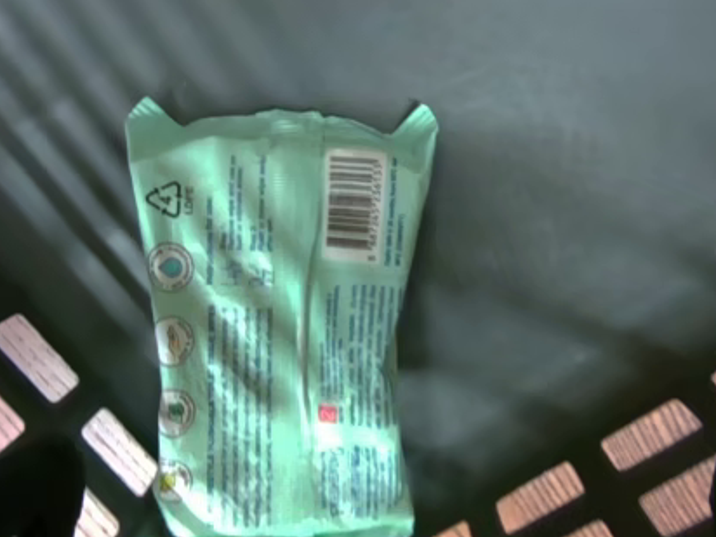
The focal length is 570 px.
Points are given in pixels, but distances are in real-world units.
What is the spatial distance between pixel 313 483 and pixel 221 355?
0.146 ft

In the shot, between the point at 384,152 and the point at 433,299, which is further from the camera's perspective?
the point at 433,299

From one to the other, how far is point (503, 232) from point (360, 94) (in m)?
0.057

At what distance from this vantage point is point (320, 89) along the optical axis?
159 millimetres

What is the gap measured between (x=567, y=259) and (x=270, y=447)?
0.334 feet

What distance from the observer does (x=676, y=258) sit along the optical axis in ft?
0.542

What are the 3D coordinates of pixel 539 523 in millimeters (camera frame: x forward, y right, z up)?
(156, 51, -72)

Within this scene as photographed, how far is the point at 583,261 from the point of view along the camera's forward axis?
0.167 m

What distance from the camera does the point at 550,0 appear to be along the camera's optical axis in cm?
15.0

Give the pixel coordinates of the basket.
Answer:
(659, 159)

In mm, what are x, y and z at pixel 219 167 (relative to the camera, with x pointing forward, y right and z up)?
(152, -37, 27)

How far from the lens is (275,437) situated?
0.514ft

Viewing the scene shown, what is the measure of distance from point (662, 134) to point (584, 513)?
0.356 feet

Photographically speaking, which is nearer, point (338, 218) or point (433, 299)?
point (338, 218)

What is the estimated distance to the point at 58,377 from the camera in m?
0.159

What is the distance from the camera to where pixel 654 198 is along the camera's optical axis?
16.2 centimetres

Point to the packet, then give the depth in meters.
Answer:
(280, 327), 0.154 meters

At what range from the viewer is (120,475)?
15.9cm
